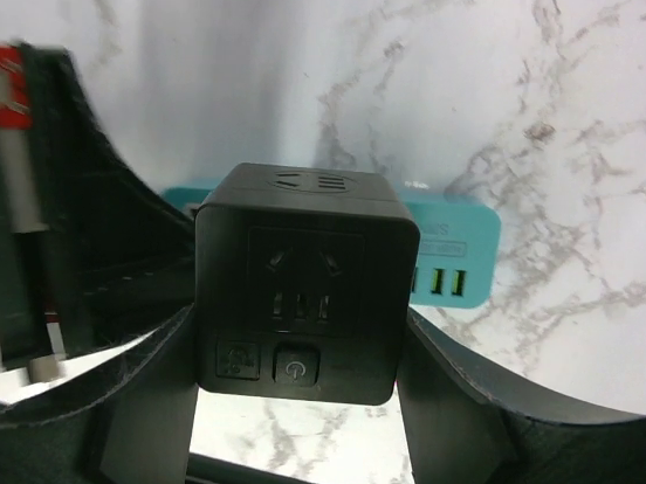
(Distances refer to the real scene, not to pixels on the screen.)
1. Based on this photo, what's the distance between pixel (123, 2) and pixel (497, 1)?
I'd say 17.9 centimeters.
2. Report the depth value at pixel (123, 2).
Maybe 22.3 centimeters.
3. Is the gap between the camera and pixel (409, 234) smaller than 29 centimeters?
yep
